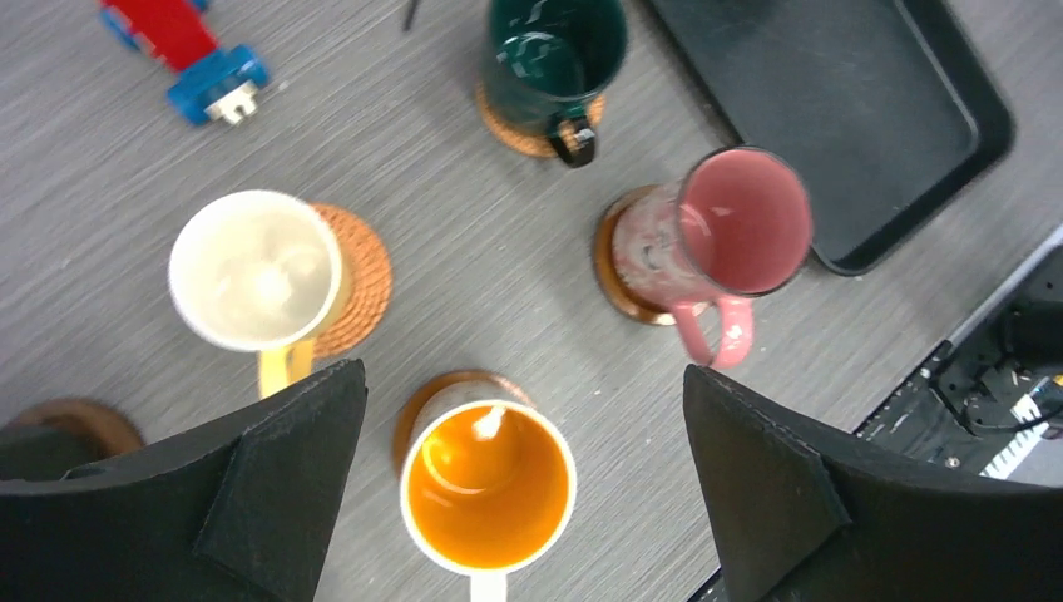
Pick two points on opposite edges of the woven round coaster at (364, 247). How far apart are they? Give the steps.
Physical size ≈ 9.3 cm
Edges: (351, 214), (354, 346)
Size in pixels = √((354 − 351)² + (346 − 214)²) = 132 px
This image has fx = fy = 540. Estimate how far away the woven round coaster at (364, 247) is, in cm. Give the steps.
Distance from the camera = focal length × physical size ÷ size in pixels = 540 × 9.3 ÷ 132 = 38.0 cm
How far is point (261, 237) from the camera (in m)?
0.309
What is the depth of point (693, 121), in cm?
44.2
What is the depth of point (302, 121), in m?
0.385
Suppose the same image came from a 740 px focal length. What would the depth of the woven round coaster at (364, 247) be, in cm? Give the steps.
Distance from the camera = focal length × physical size ÷ size in pixels = 740 × 9.3 ÷ 132 = 52.1 cm
